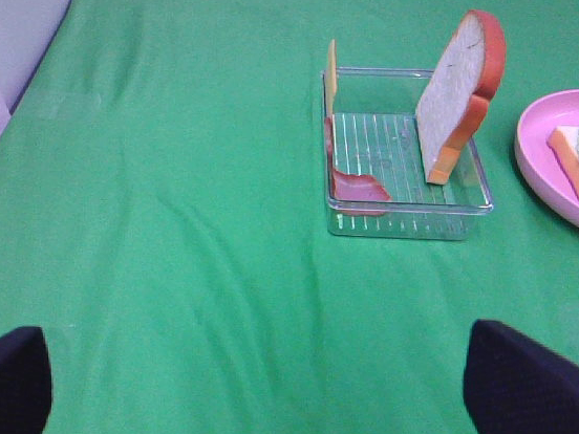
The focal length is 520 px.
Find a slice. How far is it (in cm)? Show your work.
Location: (451, 110)
Edge pixels: (424, 164), (496, 19)
Size in the image = sqrt((496 - 424)^2 + (164 - 19)^2) = 162 px
True size ≈ 13.8 cm
Distance from the camera = focal length * true size / size in the image = 520 * 13.8 / 162 = 44.3 cm
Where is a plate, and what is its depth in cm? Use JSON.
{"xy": [570, 107], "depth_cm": 55.1}
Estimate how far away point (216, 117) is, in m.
0.562
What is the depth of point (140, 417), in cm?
35.5
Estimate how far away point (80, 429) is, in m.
0.350
